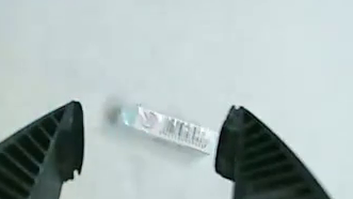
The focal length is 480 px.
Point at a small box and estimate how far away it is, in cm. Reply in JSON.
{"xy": [168, 130], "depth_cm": 28.9}
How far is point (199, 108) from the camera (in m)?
0.314
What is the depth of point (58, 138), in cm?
11.1
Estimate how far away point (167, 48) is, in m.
0.327
